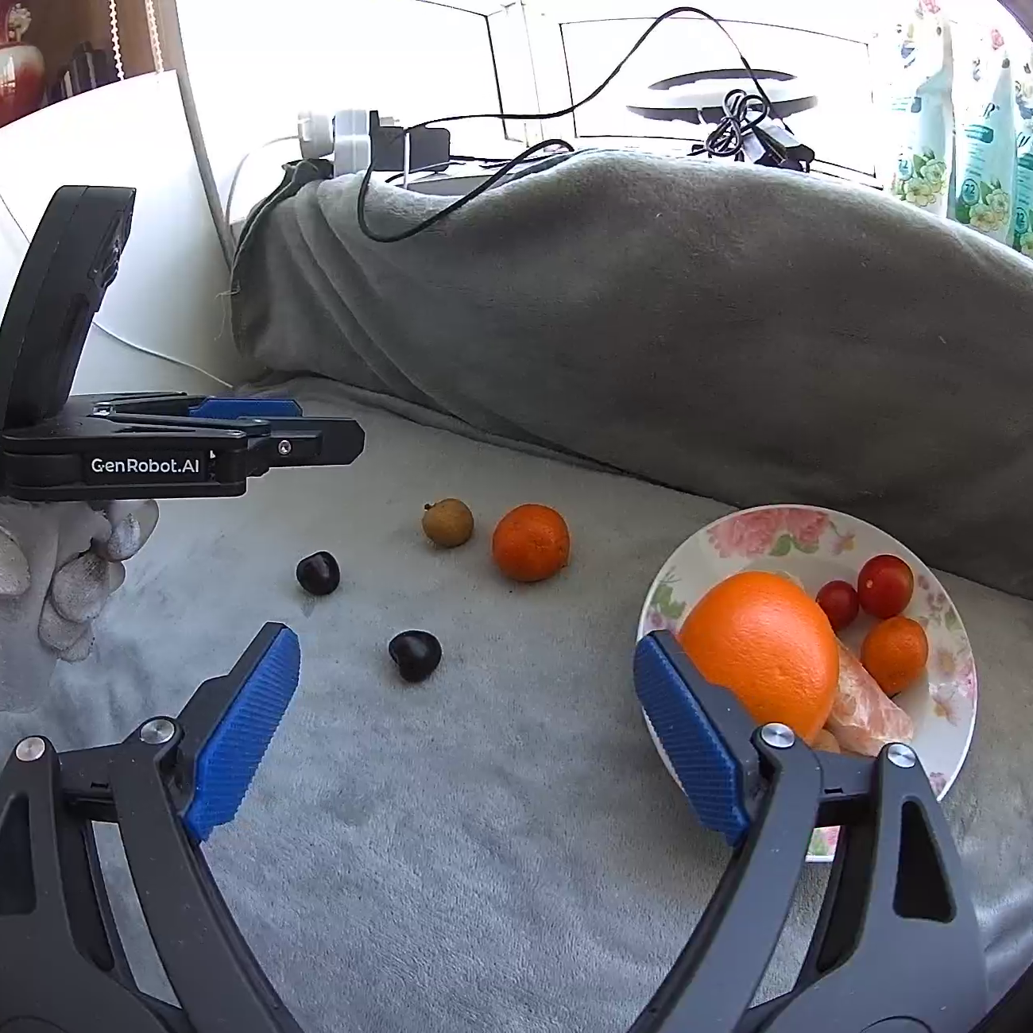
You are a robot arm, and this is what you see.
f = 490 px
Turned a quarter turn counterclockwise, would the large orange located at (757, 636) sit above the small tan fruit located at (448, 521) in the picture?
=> yes
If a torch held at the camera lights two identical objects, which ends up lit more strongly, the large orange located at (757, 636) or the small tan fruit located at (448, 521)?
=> the large orange
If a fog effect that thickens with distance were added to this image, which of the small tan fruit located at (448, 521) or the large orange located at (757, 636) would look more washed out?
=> the small tan fruit
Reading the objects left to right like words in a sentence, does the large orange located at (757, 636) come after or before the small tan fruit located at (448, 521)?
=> after
